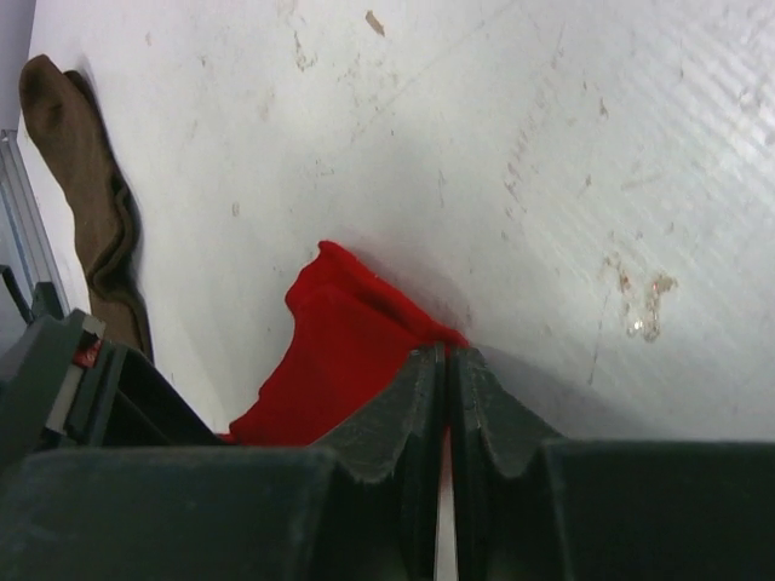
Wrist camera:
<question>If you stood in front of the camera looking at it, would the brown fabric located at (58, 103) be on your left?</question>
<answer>no</answer>
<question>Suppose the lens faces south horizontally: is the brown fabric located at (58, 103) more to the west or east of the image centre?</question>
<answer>east</answer>
